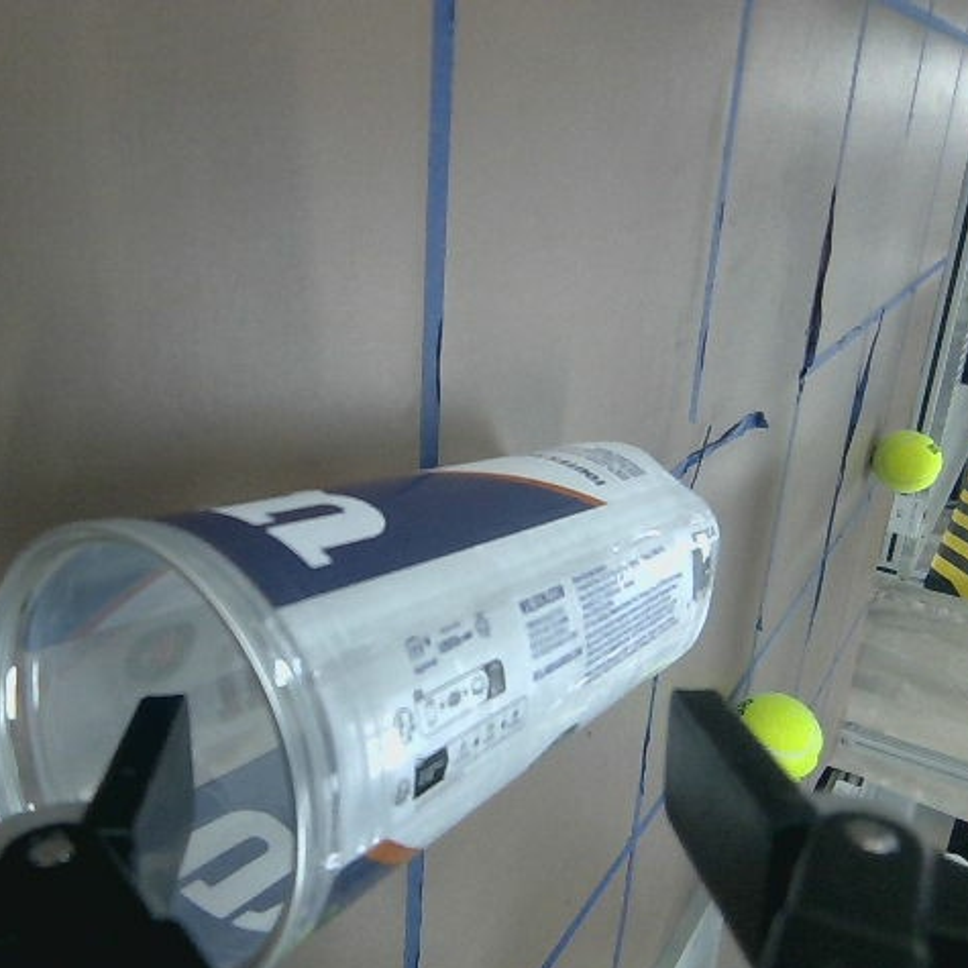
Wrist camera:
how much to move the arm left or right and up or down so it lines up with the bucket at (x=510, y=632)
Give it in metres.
right: 0.016 metres, then up: 0.007 metres
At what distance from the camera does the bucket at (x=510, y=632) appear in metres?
0.179 metres
